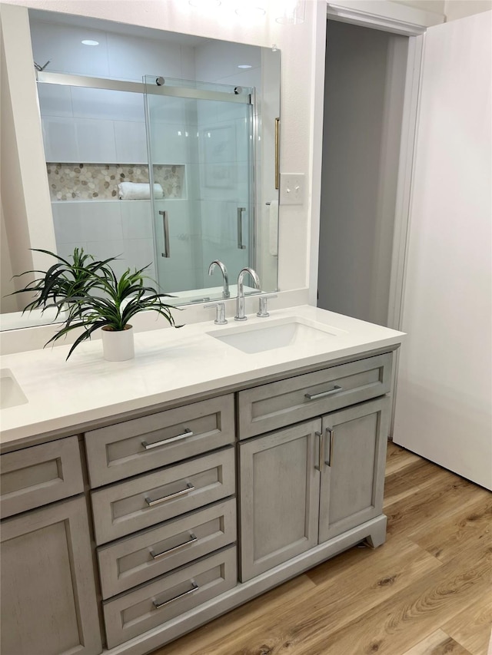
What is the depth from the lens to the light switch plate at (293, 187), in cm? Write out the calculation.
Edge pixels: (292, 173), (292, 205)
Physical size across the line of sight ~ 13.7 cm
Size in pixels = 205 - 173 = 32 px
Focal length ~ 510 px
Distance = focal length * physical size / size in pixels = 510 * 13.7 / 32 = 218.3 cm
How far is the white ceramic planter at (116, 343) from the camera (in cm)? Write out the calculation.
Edge pixels: (126, 325), (126, 360)
Physical size across the line of sight ~ 10.8 cm
Size in pixels = 360 - 325 = 35 px
Distance = focal length * physical size / size in pixels = 510 * 10.8 / 35 = 157.4 cm
